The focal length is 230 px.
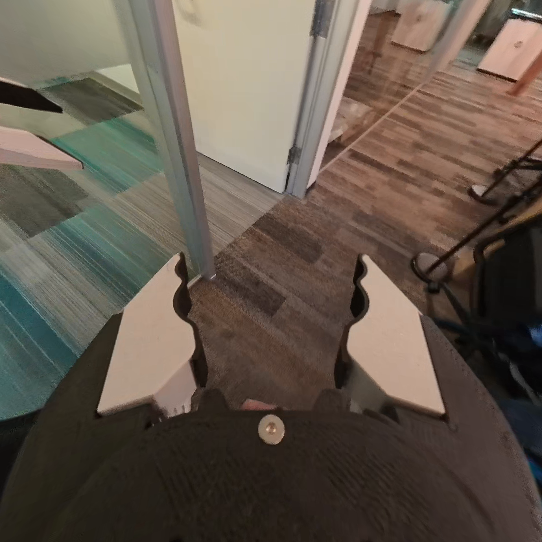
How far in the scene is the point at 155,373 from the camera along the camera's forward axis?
0.211 ft

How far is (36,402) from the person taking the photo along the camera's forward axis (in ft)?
2.930

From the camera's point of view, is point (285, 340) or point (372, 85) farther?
point (372, 85)

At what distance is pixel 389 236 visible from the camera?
163.2cm

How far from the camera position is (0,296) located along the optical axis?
109.9 centimetres

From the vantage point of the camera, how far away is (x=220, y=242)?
1.432 meters

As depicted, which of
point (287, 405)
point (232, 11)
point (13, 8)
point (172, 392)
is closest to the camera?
point (172, 392)

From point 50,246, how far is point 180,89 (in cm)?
129.4

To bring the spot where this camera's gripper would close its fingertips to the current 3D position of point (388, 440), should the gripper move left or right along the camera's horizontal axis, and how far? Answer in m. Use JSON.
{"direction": "right", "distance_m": 0.025}

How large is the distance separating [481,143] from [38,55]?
12.624 ft

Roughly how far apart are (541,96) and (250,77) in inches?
235.38

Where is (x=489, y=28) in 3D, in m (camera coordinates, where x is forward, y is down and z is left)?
(4.450, -4.753, -4.284)

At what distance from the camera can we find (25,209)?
1.403 metres

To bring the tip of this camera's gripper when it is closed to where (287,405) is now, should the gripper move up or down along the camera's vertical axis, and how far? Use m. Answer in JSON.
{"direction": "down", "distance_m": 0.595}

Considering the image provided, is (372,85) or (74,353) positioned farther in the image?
(372,85)

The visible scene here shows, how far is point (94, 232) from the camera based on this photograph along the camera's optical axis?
1.365m

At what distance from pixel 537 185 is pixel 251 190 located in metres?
1.511

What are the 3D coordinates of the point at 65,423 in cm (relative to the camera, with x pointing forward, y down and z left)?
(5.4, 3.6, 4.9)

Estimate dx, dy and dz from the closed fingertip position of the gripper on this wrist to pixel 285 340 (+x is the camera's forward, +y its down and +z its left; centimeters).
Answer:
(98.4, 36.2, -7.4)

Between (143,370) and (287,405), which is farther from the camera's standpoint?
(287,405)

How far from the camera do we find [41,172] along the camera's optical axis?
1.595 meters

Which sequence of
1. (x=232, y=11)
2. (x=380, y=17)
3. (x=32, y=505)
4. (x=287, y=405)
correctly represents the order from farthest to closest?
(x=380, y=17) > (x=232, y=11) > (x=287, y=405) > (x=32, y=505)

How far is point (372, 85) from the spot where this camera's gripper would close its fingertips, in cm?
413.6

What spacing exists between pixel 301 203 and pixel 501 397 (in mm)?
1558

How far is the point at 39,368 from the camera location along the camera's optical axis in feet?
3.137

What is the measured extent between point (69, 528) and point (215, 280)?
4.175ft

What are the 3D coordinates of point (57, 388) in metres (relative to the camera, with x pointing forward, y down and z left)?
(0.061, 0.032, 0.057)
